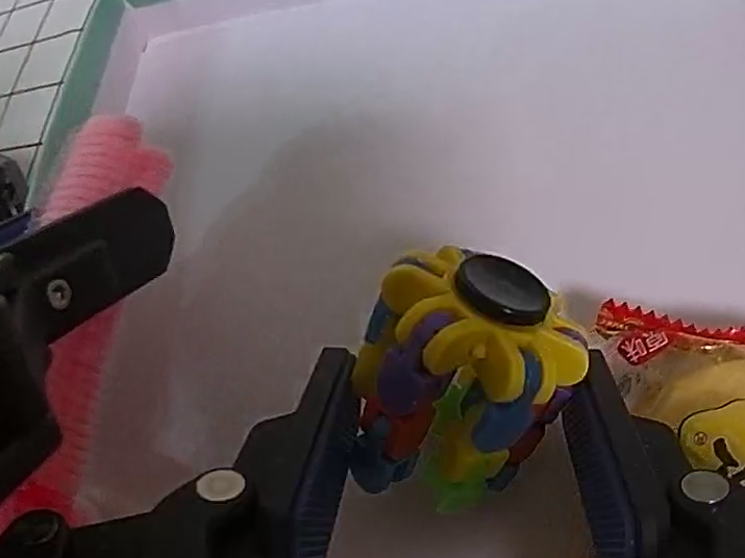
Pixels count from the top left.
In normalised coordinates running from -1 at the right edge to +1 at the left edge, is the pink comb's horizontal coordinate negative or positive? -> positive
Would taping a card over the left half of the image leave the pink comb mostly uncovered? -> no
